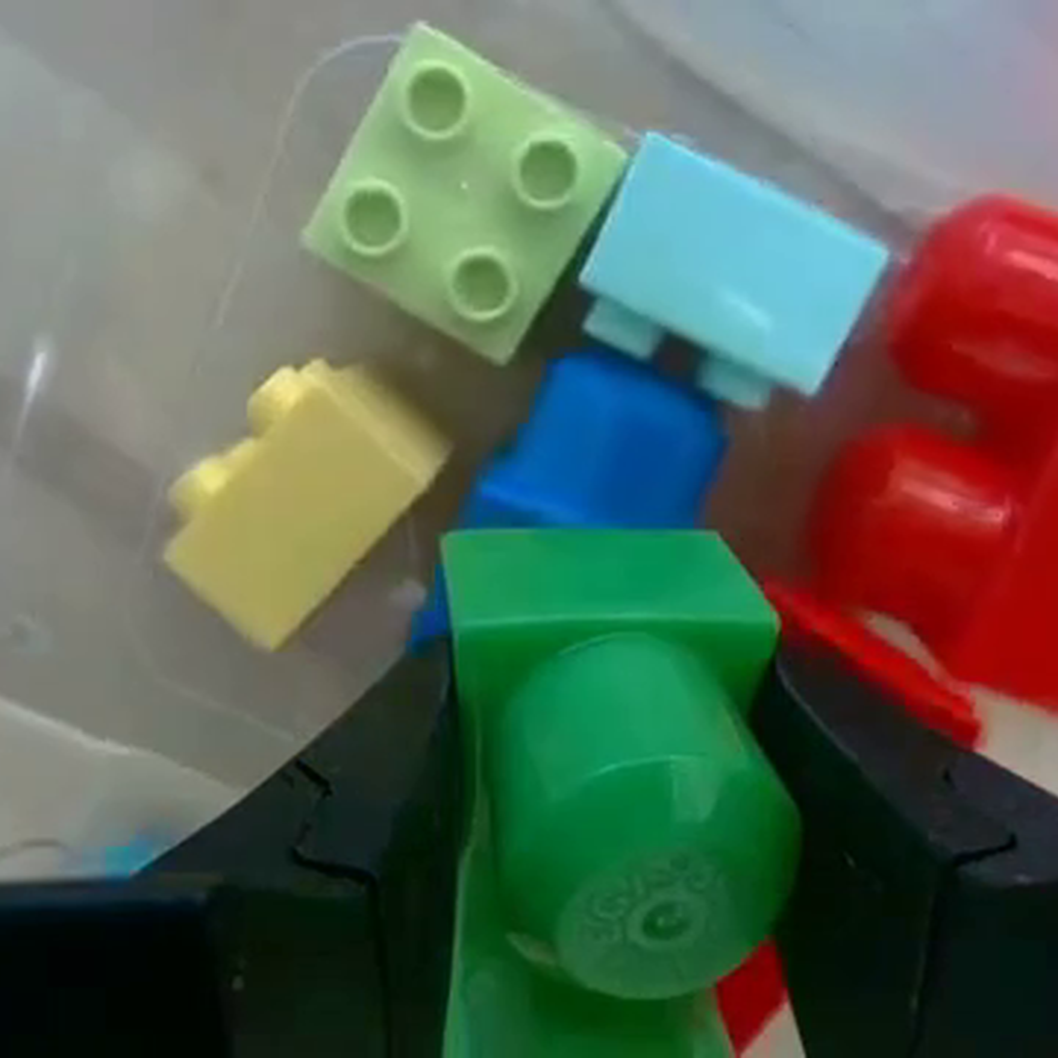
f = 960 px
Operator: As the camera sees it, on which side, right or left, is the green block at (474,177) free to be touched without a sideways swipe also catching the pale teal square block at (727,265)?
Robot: Left
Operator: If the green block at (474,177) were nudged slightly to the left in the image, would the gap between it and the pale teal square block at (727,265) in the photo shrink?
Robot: No
